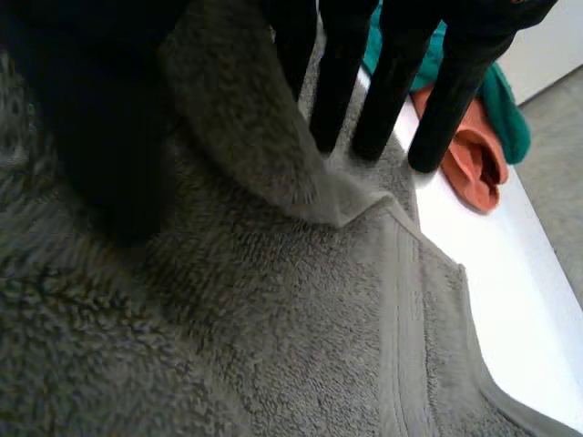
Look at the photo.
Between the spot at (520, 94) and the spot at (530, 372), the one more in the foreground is the spot at (530, 372).
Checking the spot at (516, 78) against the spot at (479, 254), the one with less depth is the spot at (479, 254).
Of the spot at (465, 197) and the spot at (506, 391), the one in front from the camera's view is the spot at (506, 391).
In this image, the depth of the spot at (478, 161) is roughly 35 centimeters.
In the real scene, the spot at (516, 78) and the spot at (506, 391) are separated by 69 centimeters, point to point.
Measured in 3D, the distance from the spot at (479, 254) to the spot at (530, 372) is 10 centimeters.
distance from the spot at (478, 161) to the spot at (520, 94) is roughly 50 centimeters
